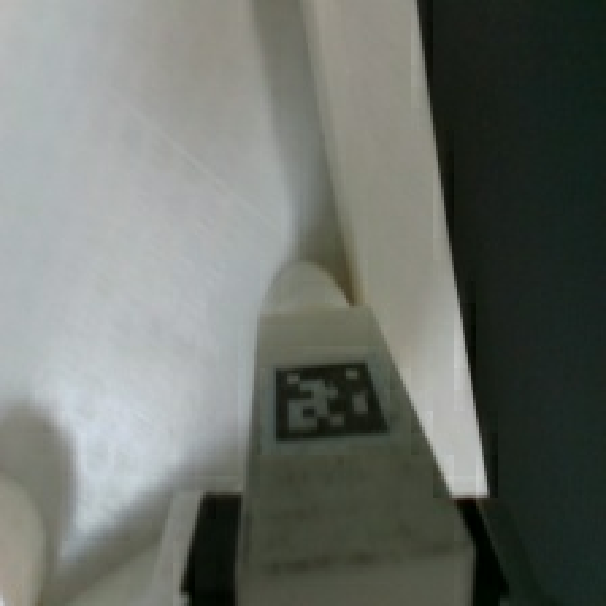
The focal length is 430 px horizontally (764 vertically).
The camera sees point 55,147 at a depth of 137 millimetres.
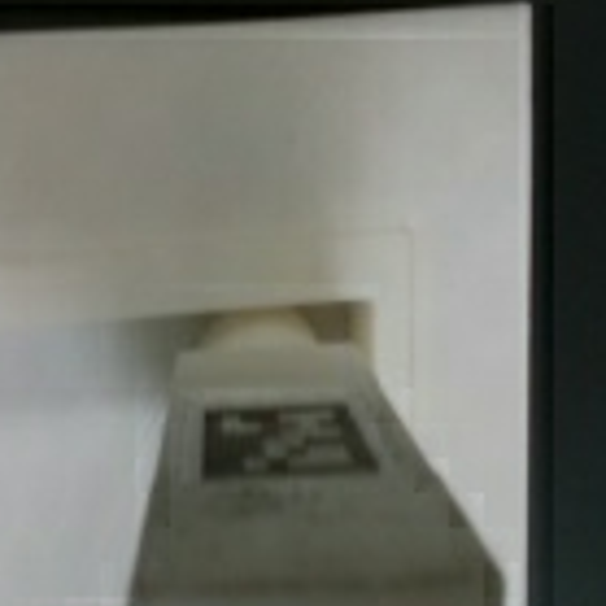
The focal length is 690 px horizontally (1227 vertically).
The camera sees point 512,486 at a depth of 126 millimetres.
